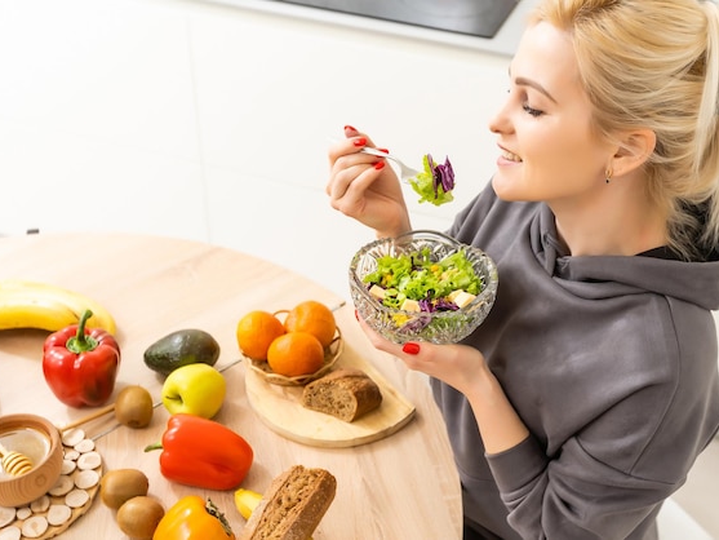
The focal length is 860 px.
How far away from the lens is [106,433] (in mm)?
1397

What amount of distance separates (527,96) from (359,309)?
0.40 meters

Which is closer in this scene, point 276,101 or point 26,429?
point 26,429

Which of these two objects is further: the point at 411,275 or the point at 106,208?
the point at 106,208

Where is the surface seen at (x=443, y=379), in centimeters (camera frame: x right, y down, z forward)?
(13, 17, 132)

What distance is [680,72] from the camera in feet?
3.63

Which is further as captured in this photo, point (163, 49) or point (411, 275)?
point (163, 49)

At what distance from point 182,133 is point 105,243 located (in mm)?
1009

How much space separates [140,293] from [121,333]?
0.11 m

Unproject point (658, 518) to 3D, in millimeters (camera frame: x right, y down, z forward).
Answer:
(533, 442, 1544)

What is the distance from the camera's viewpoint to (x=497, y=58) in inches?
87.7

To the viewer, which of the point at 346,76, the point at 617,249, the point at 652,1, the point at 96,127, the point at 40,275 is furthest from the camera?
the point at 96,127

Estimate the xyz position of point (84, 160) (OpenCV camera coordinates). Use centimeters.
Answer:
(-94, -37, 295)

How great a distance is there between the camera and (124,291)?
1674 millimetres

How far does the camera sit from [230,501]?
1298 mm

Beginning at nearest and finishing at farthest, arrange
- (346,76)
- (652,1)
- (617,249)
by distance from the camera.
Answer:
(652,1) → (617,249) → (346,76)

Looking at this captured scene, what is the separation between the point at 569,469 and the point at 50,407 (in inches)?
33.2

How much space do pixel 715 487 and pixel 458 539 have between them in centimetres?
158

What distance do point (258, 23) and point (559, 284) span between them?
1.42m

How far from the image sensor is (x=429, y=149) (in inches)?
95.4

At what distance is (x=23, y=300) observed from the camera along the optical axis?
153 cm

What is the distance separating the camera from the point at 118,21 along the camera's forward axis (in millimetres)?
2577

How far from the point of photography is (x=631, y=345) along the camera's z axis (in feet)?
4.08
